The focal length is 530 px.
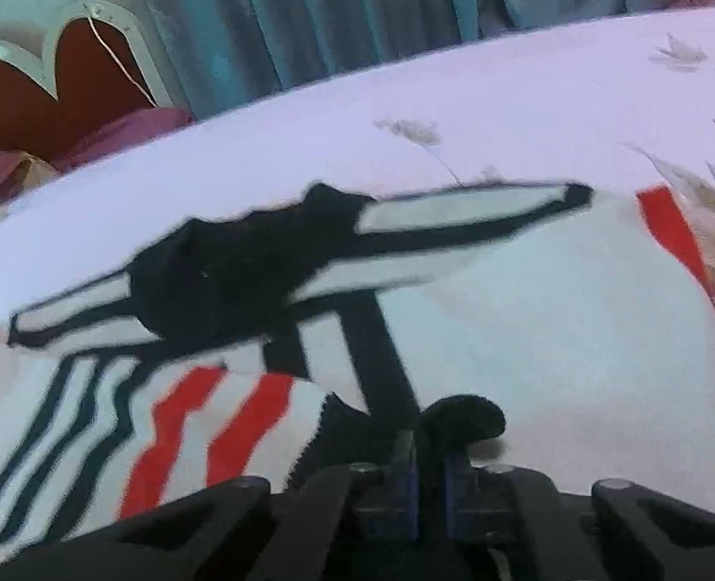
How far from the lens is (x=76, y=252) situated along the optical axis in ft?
1.319

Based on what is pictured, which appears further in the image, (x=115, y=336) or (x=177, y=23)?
(x=177, y=23)

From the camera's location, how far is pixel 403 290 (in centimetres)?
23.7

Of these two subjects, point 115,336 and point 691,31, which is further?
point 691,31

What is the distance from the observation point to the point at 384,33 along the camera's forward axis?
1.346 meters

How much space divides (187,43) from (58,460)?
4.894 ft

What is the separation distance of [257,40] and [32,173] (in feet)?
2.733

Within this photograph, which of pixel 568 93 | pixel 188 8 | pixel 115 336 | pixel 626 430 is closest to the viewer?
pixel 626 430

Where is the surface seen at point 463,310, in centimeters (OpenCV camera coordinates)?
(4.3, 0.8, 21.4)

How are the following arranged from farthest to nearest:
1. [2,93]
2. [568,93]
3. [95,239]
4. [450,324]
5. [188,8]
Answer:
[2,93] > [188,8] > [95,239] > [568,93] > [450,324]

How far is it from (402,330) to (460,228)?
0.236 feet

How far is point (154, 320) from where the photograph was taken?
291 millimetres

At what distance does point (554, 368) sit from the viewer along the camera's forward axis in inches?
6.91

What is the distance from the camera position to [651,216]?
0.696ft

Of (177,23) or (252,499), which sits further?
(177,23)

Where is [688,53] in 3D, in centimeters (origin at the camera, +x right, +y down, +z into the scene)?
(26.0, -19.9, 33.9)

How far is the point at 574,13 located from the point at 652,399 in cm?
134.3

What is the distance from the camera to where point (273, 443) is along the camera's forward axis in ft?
0.613

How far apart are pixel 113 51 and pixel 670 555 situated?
180.9 cm

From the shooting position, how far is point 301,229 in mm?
302

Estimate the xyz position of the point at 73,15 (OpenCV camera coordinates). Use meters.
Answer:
(-0.943, -0.885, 1.372)

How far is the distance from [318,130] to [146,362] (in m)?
0.230

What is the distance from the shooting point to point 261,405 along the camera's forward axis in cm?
20.2
